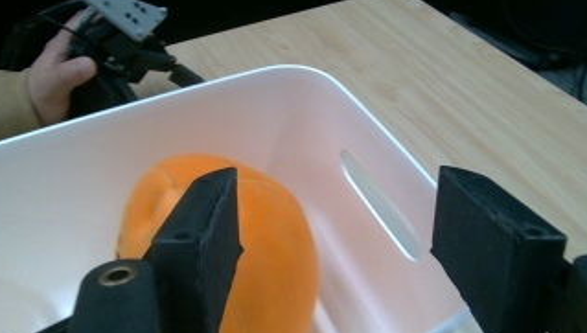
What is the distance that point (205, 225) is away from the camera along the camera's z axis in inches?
2.93

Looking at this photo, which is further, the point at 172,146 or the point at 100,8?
the point at 100,8

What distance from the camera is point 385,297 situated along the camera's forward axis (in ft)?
0.888

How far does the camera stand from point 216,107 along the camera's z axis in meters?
0.249

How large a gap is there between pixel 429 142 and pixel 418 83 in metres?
0.102

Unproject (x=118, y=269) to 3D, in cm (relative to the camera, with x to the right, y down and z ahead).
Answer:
(-2.9, 1.7, 6.6)

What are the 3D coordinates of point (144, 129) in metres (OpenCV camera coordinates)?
(-0.088, -0.022, 0.239)

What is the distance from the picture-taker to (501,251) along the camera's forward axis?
0.072 meters

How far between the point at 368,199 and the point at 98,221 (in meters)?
0.179

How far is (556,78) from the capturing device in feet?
5.043

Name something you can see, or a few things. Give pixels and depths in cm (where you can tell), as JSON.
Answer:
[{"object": "toy", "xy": [219, 265]}, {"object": "bin wall", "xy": [356, 140], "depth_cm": 23.6}]

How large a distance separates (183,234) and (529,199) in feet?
1.200

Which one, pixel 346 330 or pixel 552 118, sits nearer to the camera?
pixel 346 330

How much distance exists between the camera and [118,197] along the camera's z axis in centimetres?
26.4

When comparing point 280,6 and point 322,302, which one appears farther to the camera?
point 280,6

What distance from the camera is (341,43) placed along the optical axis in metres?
0.547

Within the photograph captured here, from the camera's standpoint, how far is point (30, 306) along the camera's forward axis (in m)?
0.283

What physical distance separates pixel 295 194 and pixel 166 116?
0.113 m
